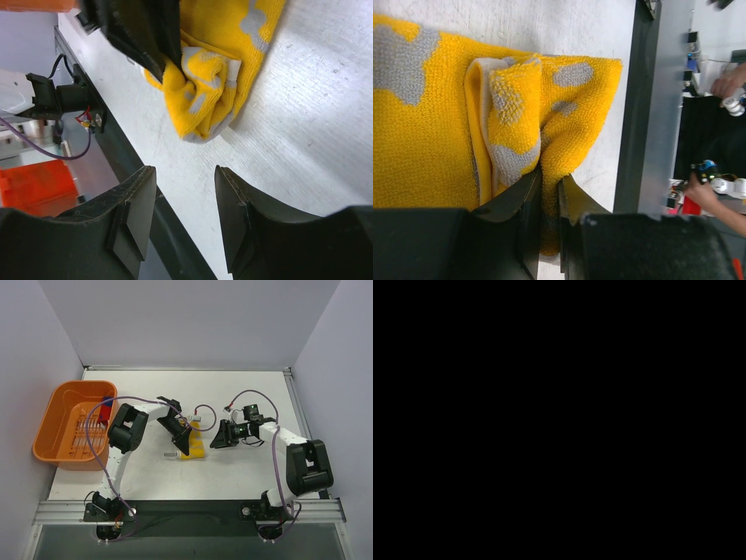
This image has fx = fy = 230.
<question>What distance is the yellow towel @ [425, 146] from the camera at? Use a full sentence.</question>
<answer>The distance from the camera to the yellow towel @ [425, 146] comes out to 94 mm.</answer>
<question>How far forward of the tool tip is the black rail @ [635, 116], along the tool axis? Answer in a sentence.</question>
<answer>The remaining forward travel before the fingers are even with the black rail @ [635, 116] is 173 mm.</answer>
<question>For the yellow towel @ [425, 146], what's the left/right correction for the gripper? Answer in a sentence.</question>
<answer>The lateral move that lines the hand up with the yellow towel @ [425, 146] is 50 mm left.</answer>
